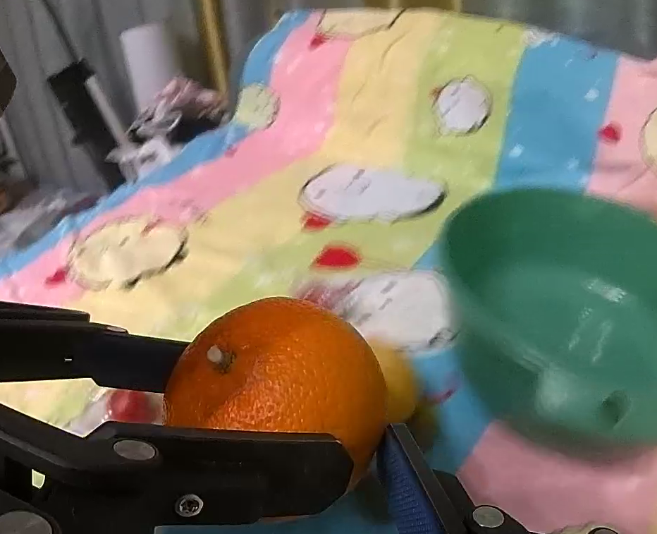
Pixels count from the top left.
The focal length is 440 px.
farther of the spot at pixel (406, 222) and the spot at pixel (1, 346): spot at pixel (406, 222)
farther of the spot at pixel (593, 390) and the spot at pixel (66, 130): spot at pixel (66, 130)
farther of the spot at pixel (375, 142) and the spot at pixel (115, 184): spot at pixel (115, 184)
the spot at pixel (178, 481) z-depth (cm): 6.0
